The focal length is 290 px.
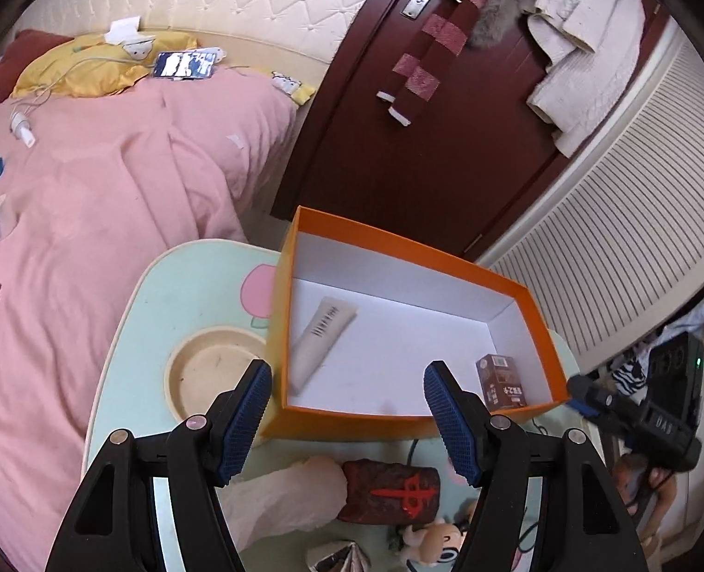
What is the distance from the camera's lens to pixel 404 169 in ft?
2.76

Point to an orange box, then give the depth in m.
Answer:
(537, 315), 0.239 m

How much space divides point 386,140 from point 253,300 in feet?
2.45

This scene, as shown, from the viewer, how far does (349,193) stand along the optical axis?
92.9 cm

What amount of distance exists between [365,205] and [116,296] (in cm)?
86.0

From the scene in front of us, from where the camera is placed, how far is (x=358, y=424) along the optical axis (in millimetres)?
120

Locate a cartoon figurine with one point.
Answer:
(433,538)

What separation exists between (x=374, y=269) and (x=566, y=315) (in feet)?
2.44

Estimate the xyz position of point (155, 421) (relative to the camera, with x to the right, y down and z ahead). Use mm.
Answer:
(-108, 74, 117)

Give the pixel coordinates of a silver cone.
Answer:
(339,561)

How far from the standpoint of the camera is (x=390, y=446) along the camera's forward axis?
0.546ft

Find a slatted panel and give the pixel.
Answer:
(626, 214)

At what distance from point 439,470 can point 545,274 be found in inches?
33.07

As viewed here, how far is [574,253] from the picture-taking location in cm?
67.2

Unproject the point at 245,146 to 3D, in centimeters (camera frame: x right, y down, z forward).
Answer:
(-17.0, -22.7, 39.8)

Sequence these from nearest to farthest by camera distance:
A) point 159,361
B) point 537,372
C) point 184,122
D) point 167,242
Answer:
point 159,361, point 537,372, point 167,242, point 184,122

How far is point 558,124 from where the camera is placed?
1.827ft

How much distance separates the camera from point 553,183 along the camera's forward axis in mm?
768

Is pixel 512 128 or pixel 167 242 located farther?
pixel 512 128

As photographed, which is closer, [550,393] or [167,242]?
[550,393]

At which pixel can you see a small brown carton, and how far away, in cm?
(503, 388), 22.0 cm

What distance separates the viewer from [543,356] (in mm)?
222

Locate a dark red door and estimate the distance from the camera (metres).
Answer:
(417,135), 0.749 metres
